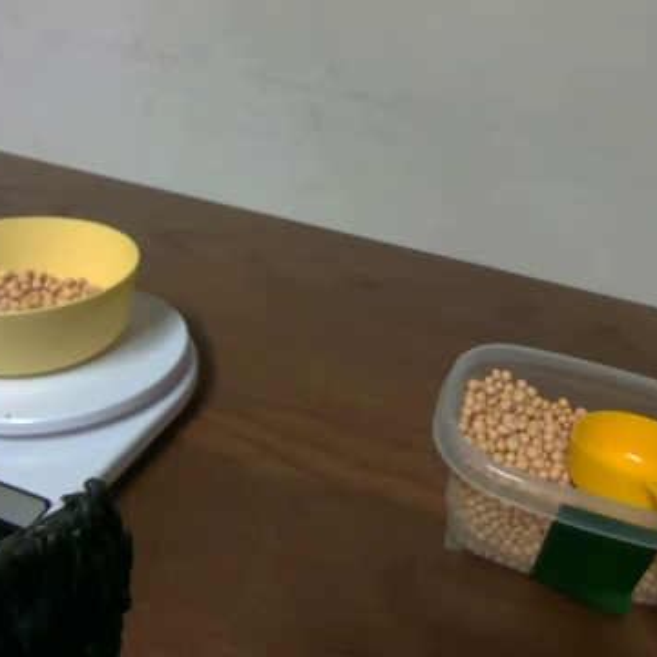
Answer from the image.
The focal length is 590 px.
[request] I need the distance between the fingertips and the bowl at pixel (13, 333).
A. 26.0 cm B. 10.9 cm C. 7.0 cm D. 16.8 cm
[reply] A
[request] What lateral offset separates the yellow scoop at pixel (641, 458) from the gripper's fingertips?
A. 11.0 cm left B. 11.0 cm right
[reply] B
